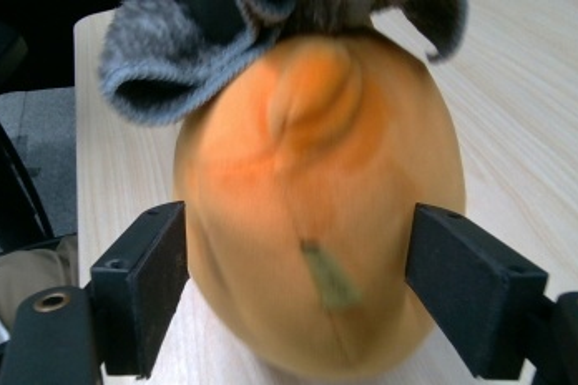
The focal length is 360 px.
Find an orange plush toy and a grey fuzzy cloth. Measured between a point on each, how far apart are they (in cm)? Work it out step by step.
Orange plush toy: pixel (318, 145), depth ≈ 11.0 cm
Grey fuzzy cloth: pixel (173, 60), depth ≈ 10.6 cm
Difference across the image ≈ 4.9 cm
Depth difference = 11.0 - 10.6 = 0.4 cm
Straight-line distance = √(difference across the image² + depth difference²) = √(4.9² + 0.4²) = 4.9 cm
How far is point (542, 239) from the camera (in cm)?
20.4
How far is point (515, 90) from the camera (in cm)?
28.4
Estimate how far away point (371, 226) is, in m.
0.09
